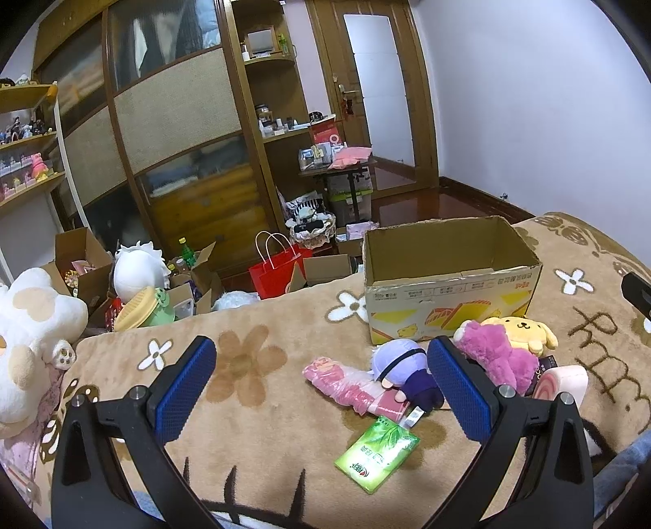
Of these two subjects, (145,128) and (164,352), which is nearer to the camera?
(164,352)

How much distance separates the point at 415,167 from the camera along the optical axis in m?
2.002

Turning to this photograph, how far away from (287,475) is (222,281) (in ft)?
4.424

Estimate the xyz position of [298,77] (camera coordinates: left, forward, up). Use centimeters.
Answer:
(14.3, 117.4, 111.4)

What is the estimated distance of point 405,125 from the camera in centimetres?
181.3

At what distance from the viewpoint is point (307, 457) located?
0.223m

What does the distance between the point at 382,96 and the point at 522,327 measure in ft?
6.675

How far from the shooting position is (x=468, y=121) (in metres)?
1.461

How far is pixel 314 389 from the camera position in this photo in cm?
30.1

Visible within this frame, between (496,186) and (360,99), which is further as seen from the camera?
(360,99)

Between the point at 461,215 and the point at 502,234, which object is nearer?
the point at 502,234

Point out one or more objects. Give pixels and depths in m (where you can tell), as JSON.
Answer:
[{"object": "purple-haired doll", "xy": [405, 368], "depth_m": 0.258}, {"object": "open cardboard box", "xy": [448, 281], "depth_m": 0.258}, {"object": "white round plush", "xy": [136, 271], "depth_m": 0.702}, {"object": "red bag", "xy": [277, 271], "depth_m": 0.881}, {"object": "pink packet", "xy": [346, 385], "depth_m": 0.270}, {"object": "large white plush", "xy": [29, 330]}]

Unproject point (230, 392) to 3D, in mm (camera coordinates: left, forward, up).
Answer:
(133, 314, -182)

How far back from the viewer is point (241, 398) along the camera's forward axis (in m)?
0.304

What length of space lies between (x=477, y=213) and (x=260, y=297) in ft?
5.430

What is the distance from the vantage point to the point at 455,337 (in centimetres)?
23.8

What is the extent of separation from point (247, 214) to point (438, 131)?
182.0cm

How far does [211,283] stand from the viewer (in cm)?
110.1
